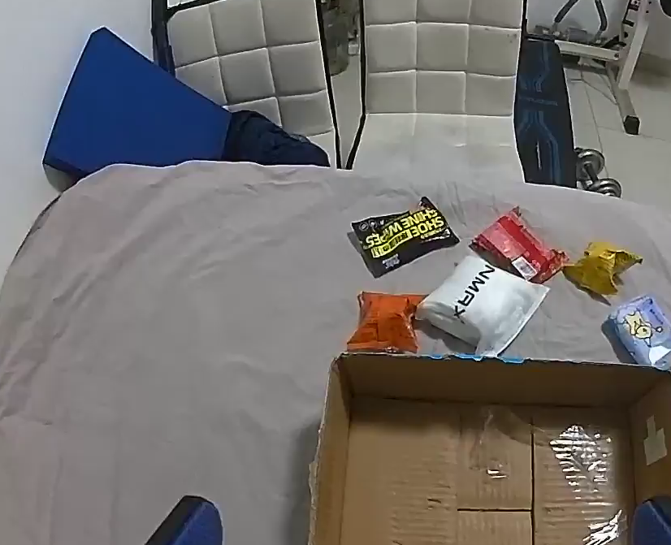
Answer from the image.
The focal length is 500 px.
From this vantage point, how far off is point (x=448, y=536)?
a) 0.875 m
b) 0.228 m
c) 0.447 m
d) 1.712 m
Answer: c
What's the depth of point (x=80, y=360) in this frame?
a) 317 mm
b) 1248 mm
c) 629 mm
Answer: c
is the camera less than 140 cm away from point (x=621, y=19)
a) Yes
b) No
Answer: b
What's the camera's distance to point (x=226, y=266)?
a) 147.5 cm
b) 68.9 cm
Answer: b
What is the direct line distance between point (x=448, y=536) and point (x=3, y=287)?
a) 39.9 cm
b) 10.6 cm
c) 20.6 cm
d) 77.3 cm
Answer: d
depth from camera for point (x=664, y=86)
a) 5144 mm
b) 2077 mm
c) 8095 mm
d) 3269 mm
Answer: b
